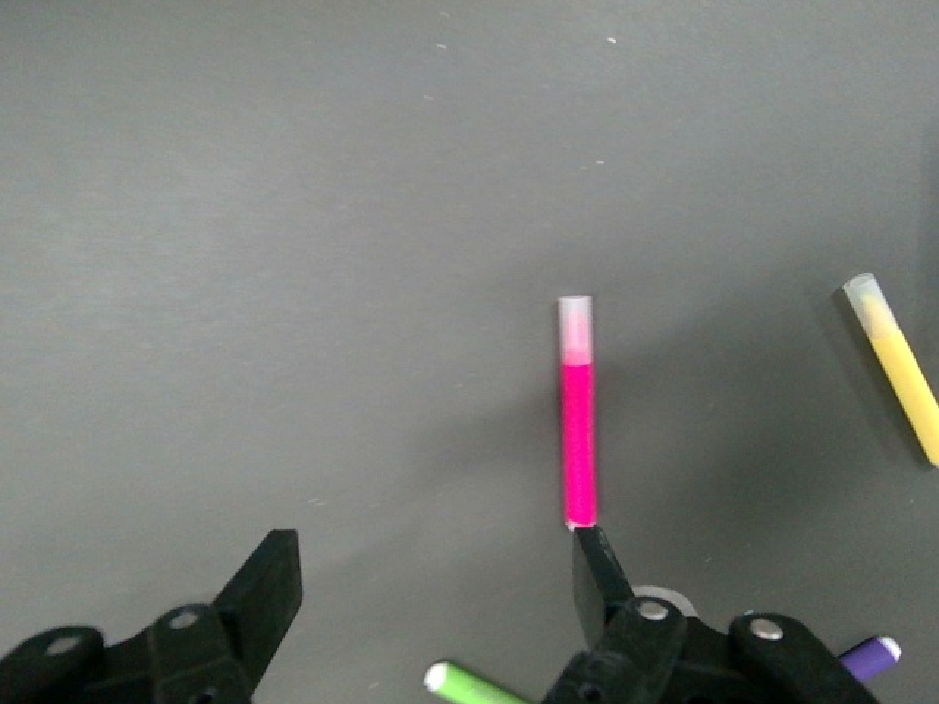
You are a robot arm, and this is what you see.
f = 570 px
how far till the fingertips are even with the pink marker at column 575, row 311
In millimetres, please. 142 millimetres
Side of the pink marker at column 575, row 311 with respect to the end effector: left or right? right
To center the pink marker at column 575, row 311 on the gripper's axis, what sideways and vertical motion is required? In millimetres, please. right 64 millimetres, up 75 millimetres
